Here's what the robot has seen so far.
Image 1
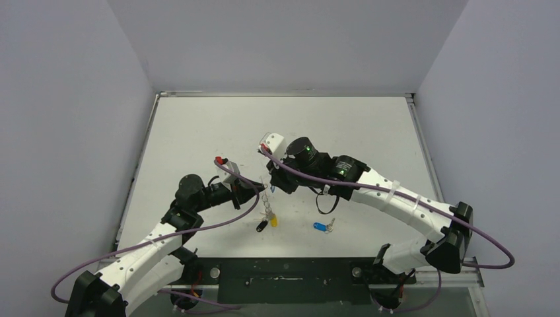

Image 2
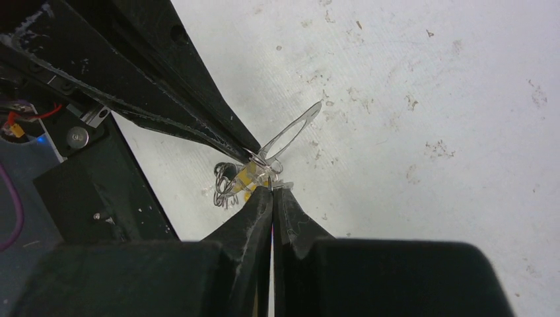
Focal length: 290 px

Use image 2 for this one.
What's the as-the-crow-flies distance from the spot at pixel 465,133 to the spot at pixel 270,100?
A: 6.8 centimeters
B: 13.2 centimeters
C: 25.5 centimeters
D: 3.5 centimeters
C
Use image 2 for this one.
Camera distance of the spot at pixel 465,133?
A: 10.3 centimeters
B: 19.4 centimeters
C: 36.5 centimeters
C
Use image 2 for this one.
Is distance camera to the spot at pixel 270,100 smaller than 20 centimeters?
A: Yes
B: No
B
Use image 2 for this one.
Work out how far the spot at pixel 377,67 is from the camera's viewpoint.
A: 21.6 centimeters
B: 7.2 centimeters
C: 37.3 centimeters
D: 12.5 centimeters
C
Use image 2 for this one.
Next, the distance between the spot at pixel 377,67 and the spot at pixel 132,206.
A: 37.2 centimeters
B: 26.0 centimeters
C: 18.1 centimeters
A
